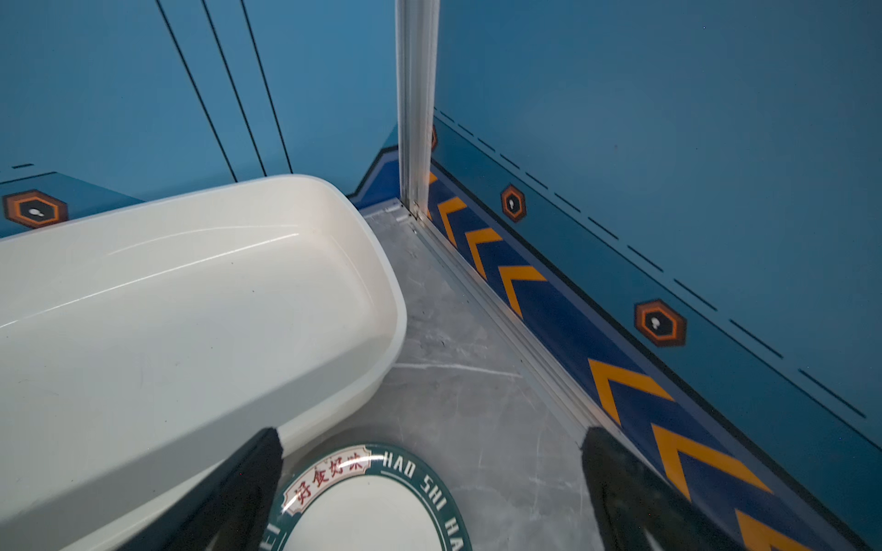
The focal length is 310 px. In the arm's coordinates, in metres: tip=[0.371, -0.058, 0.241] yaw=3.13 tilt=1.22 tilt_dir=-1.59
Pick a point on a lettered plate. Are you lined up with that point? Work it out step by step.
Lettered plate: at (368, 515)
Where the gripper would land if lowered straight down: (419, 528)
Offset right in the picture ~ -0.044 m
Offset up in the picture ~ 0.009 m
Picture right, in the arm's axes = (cos(yaw), sin(yaw)) = (cos(3.13), sin(3.13)) = (-1.000, 0.012)
Picture up, in the arm's axes = (-sin(yaw), cos(yaw)) = (-0.012, -1.000)
Move = offset right * picture right + offset up * picture up = -0.044 * (-1.000, 0.012) + 0.009 * (-0.012, -1.000) = (0.044, -0.010) m
Goal = tip + move = (0.371, -0.058) + (0.044, -0.010) = (0.415, -0.068) m
Length of the move = sqrt(0.044**2 + (-0.010)**2) = 0.045 m
Lined up (within 0.02 m)? 0.045 >= 0.02, so no
